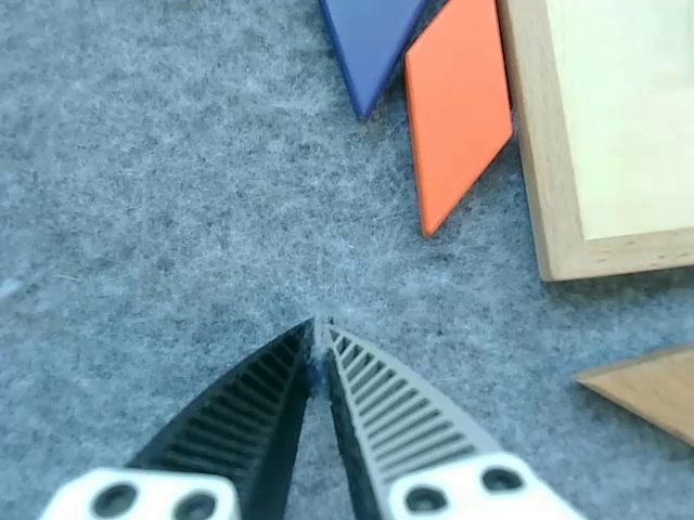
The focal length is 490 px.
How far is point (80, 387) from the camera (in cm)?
13.3
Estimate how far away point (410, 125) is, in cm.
12.8
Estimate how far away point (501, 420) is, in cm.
12.7
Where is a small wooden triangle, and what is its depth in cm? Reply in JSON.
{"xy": [652, 385], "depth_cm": 11.6}
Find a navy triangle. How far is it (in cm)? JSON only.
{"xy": [370, 29], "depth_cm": 12.5}
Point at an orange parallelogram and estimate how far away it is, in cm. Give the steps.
Position in the image: (453, 62)
Edge pixels: (410, 121), (508, 110)
Size in the image = sqrt((508 - 410)**2 + (121 - 110)**2) = 99 px
Physical size ~ 2.5 cm
Depth = focal length * physical size / size in the image = 490 * 2.5 / 99 = 12.4 cm
